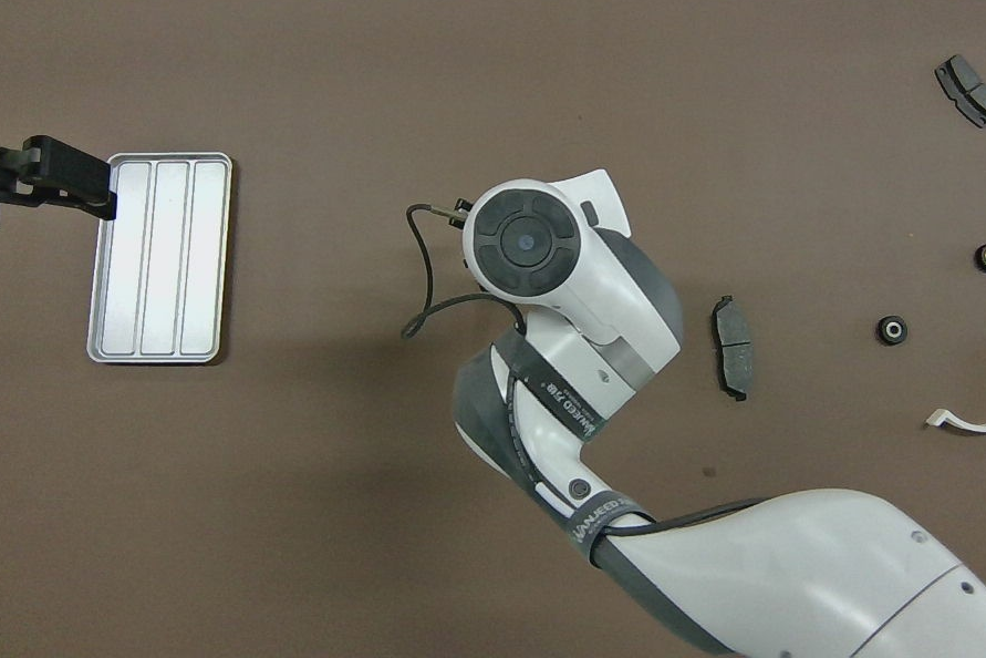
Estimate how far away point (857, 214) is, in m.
0.893
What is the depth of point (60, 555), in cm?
81.9
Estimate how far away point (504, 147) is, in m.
0.894
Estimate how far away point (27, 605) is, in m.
0.809
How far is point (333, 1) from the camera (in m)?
0.924
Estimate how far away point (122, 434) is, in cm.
84.2
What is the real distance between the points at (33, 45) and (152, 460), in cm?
52.1
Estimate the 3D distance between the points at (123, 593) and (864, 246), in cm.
90.9
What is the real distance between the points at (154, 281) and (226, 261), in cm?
8.3
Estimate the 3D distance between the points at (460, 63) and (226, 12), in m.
0.294
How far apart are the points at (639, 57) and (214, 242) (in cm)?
54.1
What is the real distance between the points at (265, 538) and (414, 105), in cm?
51.4
